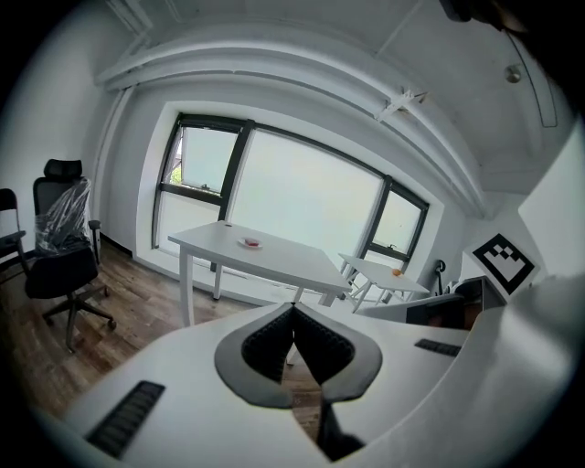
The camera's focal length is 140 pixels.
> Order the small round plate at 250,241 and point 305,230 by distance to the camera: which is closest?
small round plate at 250,241
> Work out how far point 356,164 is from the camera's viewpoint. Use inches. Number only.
53.2
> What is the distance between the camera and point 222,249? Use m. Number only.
0.592
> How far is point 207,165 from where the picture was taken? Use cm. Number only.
134.2
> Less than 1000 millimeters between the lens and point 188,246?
yep
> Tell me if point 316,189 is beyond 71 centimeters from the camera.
yep
